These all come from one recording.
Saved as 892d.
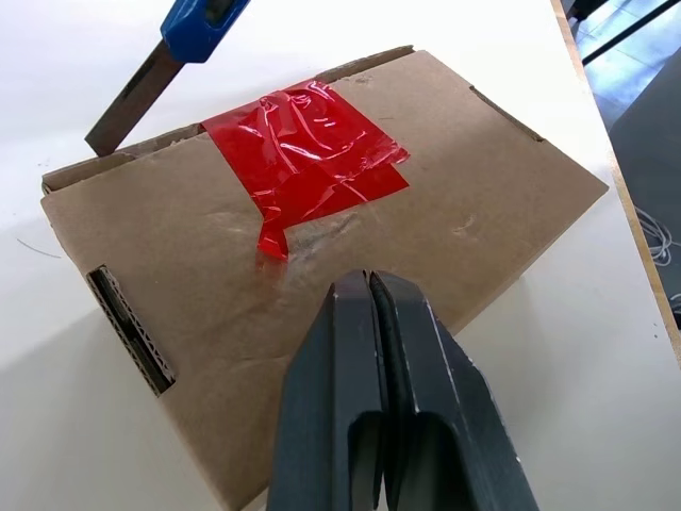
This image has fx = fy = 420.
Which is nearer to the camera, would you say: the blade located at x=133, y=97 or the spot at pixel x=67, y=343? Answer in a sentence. The blade located at x=133, y=97 is closest.
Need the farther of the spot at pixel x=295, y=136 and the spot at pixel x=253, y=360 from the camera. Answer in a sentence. It's the spot at pixel x=295, y=136.
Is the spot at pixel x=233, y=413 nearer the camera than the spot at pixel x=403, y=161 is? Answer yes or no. Yes
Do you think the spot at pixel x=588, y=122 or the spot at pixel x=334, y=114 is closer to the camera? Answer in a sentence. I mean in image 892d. The spot at pixel x=334, y=114 sits closer.
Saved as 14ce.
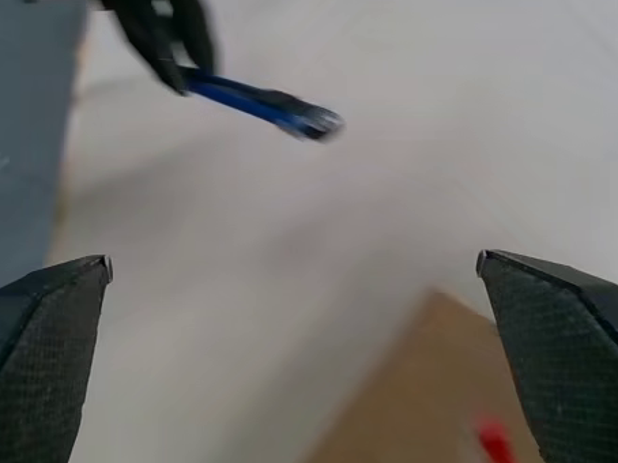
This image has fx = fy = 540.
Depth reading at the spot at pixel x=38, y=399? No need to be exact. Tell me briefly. Estimated at 7 cm.
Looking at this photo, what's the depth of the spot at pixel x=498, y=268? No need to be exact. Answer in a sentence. I'd estimate 10 cm.
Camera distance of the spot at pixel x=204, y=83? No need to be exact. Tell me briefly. 25 cm, roughly.
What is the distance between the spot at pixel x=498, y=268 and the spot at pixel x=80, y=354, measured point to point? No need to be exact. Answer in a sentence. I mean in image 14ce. It comes to 7 cm.
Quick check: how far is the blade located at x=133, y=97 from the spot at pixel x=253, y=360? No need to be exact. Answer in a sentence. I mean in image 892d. I get 9 cm.
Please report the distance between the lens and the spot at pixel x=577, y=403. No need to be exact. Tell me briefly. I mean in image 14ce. Roughly 7 cm.
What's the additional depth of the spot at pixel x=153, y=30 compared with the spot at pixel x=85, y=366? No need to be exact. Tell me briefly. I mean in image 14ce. 15 cm.
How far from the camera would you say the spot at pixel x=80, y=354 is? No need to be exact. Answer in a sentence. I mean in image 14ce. The camera is 9 cm from the spot at pixel x=80, y=354.
